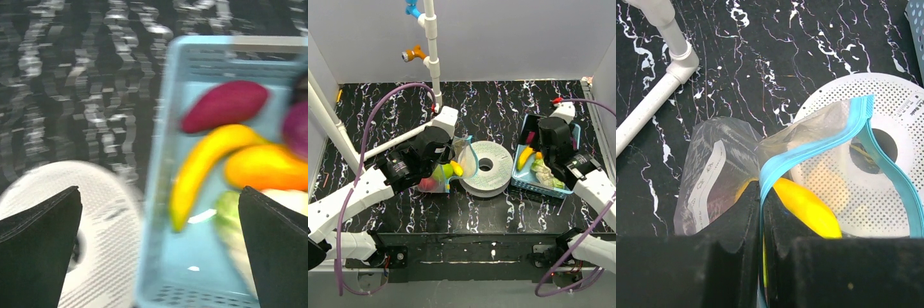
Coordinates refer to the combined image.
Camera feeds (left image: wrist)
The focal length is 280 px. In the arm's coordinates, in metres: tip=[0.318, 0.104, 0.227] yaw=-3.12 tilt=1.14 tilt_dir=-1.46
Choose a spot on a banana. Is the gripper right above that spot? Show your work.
Banana: pixel (205, 163)
Spot straight below the gripper: (193, 213)
Gap right in the picture ≈ 0.019 m
Gap up in the picture ≈ 0.056 m
Picture right, in the arm's axes = (cos(yaw), sin(yaw)) = (cos(-3.12), sin(-3.12)) = (-1.000, -0.022)
Picture up, in the arm's axes = (-sin(yaw), cos(yaw)) = (0.022, -1.000)
Move = gap right × picture right + gap up × picture up = 0.019 × (-1.000, -0.022) + 0.056 × (0.022, -1.000) = (-0.018, -0.056) m
New position = tip + move = (0.318, 0.104) + (-0.018, -0.056) = (0.300, 0.048) m
Distance to move = √((-0.018)² + (-0.056)²) = 0.059 m
Lined up (within 0.02 m)? 0.059 ≥ 0.02, so no
